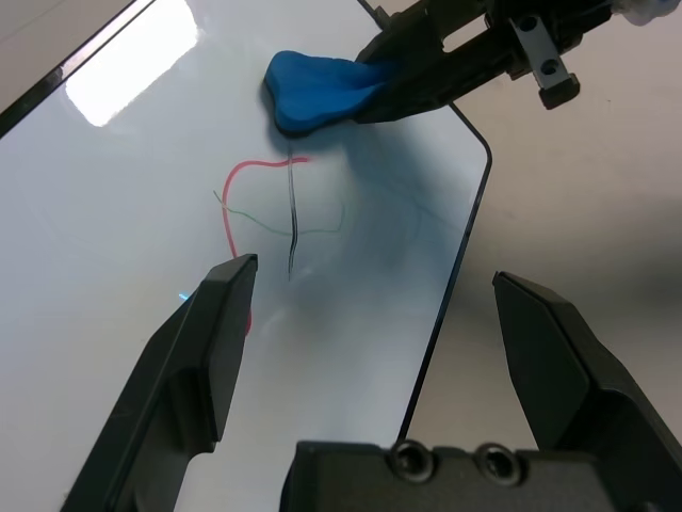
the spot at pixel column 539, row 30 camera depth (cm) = 17
